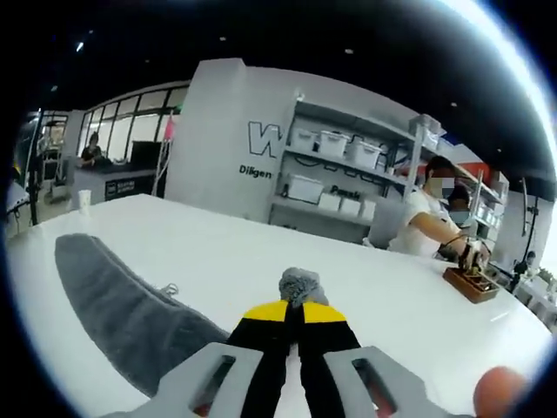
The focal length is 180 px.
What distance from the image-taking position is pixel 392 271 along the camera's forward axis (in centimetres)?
61.7

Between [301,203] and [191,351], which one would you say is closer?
[191,351]

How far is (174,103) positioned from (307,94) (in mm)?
2595

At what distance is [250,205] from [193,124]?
4.988 ft

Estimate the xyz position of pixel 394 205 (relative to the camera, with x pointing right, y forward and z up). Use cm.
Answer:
(81.5, 124.9, 9.2)

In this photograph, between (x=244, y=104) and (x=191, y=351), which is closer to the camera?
(x=191, y=351)

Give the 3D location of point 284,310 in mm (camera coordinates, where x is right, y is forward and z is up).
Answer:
(-2, 92, -51)

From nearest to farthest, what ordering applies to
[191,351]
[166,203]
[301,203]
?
1. [191,351]
2. [166,203]
3. [301,203]

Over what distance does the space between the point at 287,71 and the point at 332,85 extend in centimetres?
68.1

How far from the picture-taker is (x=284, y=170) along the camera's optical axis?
2426 mm

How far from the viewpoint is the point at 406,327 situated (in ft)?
1.011

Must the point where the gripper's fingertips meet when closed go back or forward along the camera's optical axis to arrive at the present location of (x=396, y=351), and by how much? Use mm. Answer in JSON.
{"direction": "forward", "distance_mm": 112}

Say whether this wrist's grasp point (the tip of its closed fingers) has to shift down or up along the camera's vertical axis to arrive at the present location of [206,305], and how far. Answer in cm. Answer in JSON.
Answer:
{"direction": "down", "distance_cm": 10.9}

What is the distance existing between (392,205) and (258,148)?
1866 mm

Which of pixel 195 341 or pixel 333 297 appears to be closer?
pixel 195 341

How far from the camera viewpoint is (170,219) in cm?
62.6

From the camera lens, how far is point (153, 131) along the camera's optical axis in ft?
8.866

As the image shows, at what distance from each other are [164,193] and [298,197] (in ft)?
6.737

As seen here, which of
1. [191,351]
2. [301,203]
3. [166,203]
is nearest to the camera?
[191,351]

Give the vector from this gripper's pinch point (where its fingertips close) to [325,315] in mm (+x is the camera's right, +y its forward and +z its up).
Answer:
(9, -41, 3)

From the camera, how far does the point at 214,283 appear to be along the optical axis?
1.181 feet

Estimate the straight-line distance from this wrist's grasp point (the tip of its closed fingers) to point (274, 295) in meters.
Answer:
0.276

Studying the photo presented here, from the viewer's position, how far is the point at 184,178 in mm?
2375

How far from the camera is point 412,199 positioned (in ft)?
3.053

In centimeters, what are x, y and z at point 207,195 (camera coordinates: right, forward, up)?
(-117.6, 248.9, 31.2)

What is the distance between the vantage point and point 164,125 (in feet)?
8.844

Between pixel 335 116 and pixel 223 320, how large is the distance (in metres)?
2.239
